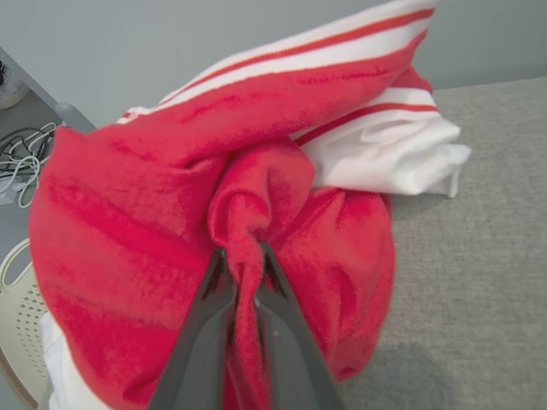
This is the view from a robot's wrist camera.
### Assess if point x=126, y=64 is at a larger distance from the camera than point x=365, y=124. Answer yes or no.
Yes.

### depth of point x=417, y=108
(Unit: centimeters) A rough figure will do. Tell me briefly.
Around 14 cm.

### i need the depth for point x=492, y=200
(Unit: centimeters) A rough figure will do. Tell me briefly.
Somewhere near 15 cm.

### How far are point x=365, y=124 and point x=126, y=64 from each other in centimeters? A rough figure will do. Answer in a sentence.
My estimate is 46 cm.

### What's the depth to point x=393, y=220 in centimeters? A rough figure will do. Answer in a sentence.
It's 16 cm away.

### which one closer to camera, point x=200, y=46 or point x=448, y=260? Answer in a sentence.
Point x=448, y=260 is the nearer one.

